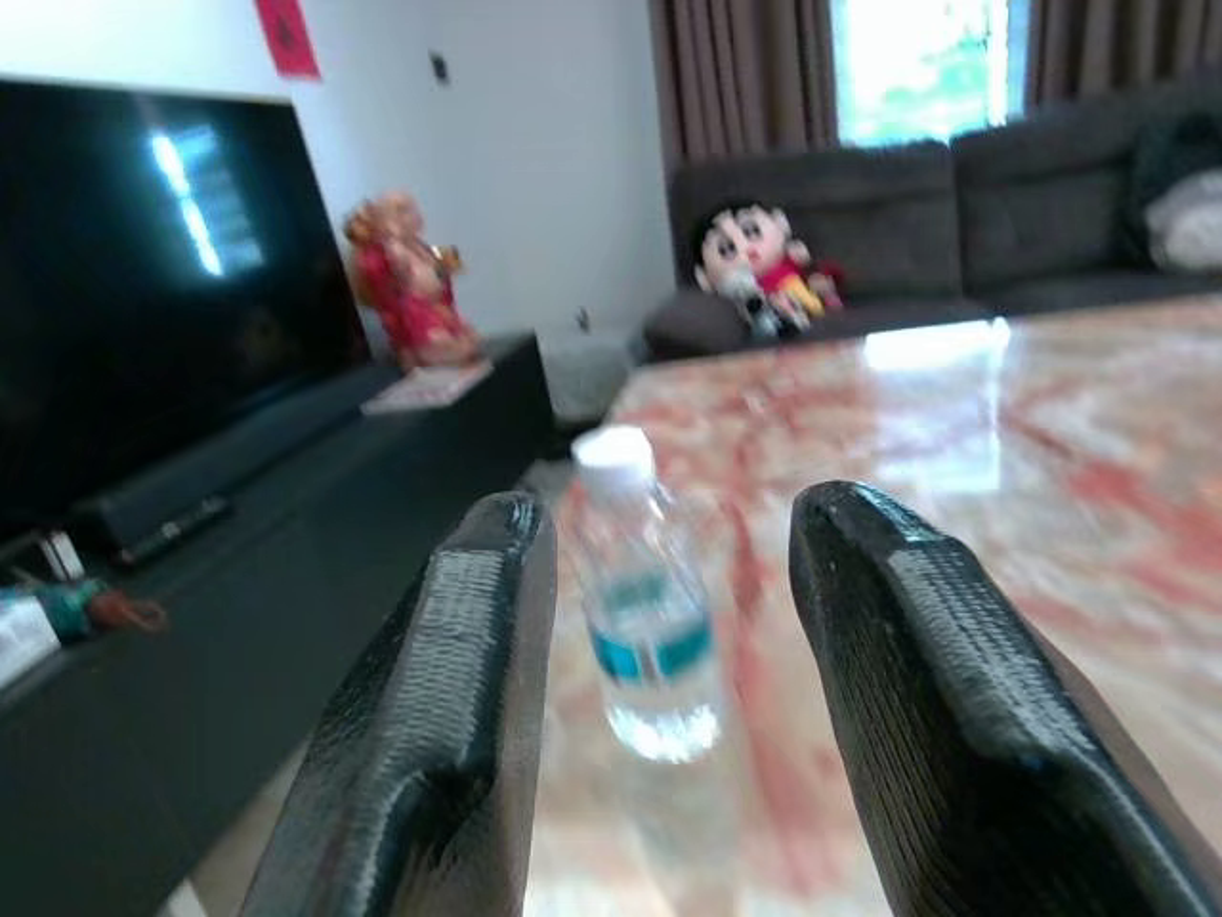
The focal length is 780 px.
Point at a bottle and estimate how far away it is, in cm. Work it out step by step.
Position in the image: (646, 602)
Endpoints: (608, 426), (678, 761)
Size in the image = sqrt((678 - 608)^2 + (761 - 426)^2) = 342 px
Real size: about 14.6 cm
Depth = focal length * real size / size in the image = 780 * 14.6 / 342 = 33.3 cm
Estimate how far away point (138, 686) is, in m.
0.895
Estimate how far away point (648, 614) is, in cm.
30.9
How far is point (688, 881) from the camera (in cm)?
27.6
